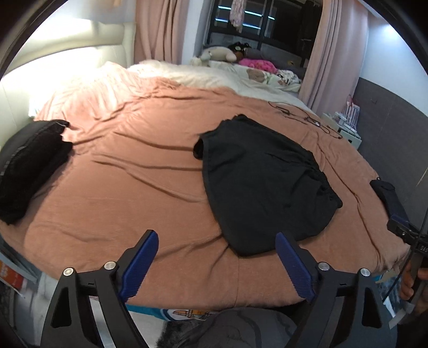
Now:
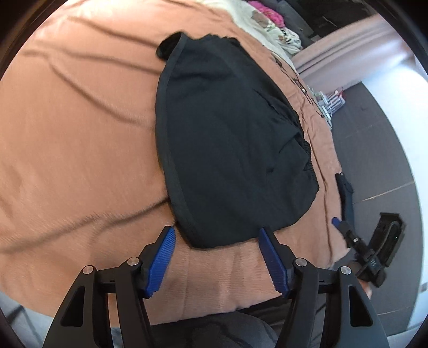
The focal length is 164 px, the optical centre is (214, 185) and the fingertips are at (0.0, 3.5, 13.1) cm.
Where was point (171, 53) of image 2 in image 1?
[202, 154]
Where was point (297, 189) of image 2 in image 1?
[313, 211]
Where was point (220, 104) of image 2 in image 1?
[243, 176]
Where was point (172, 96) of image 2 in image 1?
[213, 182]
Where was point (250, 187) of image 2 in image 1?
[270, 219]
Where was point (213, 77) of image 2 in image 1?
[234, 160]
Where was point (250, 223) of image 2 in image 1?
[274, 238]
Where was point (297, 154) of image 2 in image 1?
[309, 185]
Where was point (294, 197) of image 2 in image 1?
[312, 216]
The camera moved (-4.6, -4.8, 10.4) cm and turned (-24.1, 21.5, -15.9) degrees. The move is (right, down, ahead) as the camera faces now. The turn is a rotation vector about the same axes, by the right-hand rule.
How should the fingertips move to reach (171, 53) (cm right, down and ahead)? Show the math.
In image 1: (202, 154)
Lens distortion: too large to triangulate
Depth: about 16.1 cm
Right of the camera: about -5.8 cm
Down from the camera: about -17.7 cm
From the fingertips = (right, down, depth) - fingertips = (-5.8, -17.7, 16.1) - (0.0, 3.5, 13.1) = (-5.8, -21.2, 3.0) cm
Would closing now pinch that exact spot? no
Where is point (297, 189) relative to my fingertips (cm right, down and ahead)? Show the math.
In image 1: (313, 211)
Lens distortion: too large to triangulate
Depth: about 20.8 cm
Right of the camera: about 11.5 cm
Down from the camera: about 0.6 cm
From the fingertips = (right, down, depth) - fingertips = (11.5, 0.6, 20.8) - (0.0, 3.5, 13.1) = (11.5, -2.9, 7.7) cm
Would closing now pinch that exact spot? no
